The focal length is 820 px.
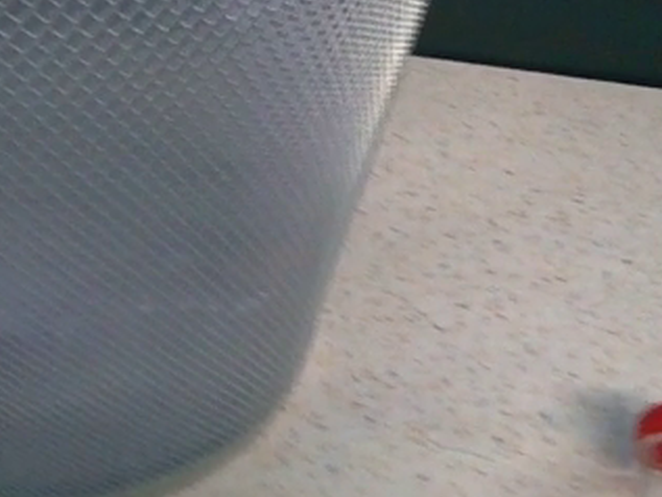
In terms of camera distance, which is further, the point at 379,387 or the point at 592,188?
the point at 592,188

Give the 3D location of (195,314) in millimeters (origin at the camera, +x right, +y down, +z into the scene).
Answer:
(-34, 17, 203)

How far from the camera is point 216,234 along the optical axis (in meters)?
0.18

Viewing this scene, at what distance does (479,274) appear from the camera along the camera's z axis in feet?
1.31

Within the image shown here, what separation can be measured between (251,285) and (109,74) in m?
0.08

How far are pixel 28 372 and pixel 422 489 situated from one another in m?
0.17

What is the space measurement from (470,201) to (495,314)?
0.257 feet

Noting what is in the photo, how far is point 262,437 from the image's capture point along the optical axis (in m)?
0.31

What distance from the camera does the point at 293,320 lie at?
0.26 meters

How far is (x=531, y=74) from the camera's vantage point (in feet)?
1.76

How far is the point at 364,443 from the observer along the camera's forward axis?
0.32m

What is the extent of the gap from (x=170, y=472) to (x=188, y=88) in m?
0.17

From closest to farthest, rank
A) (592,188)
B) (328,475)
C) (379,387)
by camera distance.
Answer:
(328,475), (379,387), (592,188)

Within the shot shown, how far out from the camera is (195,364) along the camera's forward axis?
222 millimetres

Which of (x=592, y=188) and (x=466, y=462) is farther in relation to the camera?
(x=592, y=188)

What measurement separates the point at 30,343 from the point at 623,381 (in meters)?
0.27

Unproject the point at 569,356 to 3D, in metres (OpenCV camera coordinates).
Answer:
(0.109, 0.050, 0.371)

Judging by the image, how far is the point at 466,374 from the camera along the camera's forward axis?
353mm

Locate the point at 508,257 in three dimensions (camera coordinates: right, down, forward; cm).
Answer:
(8.9, 0.5, 41.1)

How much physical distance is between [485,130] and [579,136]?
2.38 inches

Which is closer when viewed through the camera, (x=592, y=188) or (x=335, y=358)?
(x=335, y=358)

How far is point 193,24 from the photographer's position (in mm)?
134

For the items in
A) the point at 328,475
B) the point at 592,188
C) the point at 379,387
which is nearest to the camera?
the point at 328,475
